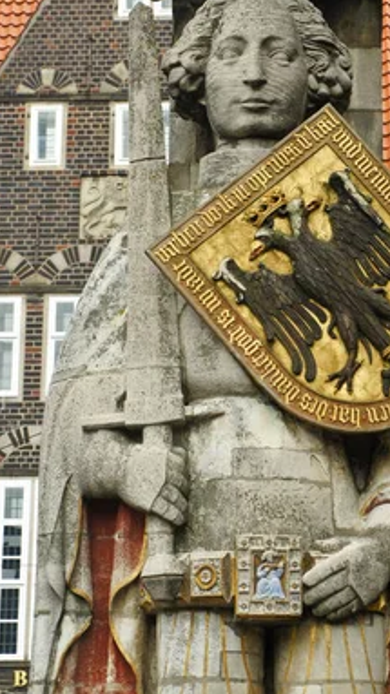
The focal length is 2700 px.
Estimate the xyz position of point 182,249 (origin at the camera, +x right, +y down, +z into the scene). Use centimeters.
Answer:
(-4, -33, 911)

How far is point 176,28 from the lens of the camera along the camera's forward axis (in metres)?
10.5

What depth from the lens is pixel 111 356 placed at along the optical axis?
9280 mm

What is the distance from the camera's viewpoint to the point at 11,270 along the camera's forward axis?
26.2 metres

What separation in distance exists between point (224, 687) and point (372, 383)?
115 cm

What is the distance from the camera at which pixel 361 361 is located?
29.8 ft

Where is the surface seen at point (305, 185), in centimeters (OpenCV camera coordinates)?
(38, -56, 929)

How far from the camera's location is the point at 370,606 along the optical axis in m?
8.77

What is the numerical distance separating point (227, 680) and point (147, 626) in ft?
1.38

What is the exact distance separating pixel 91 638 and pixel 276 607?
2.42 ft

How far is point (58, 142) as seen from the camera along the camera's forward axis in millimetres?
26759

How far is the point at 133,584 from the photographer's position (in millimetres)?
8975

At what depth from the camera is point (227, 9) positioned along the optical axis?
9593 millimetres

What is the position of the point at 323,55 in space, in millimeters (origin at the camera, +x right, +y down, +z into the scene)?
(459, -1040, 9593)

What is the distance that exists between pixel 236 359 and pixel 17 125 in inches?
709

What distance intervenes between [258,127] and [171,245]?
0.61 meters

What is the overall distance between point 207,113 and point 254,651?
6.61 ft

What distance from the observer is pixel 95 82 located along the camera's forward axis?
26.8 metres
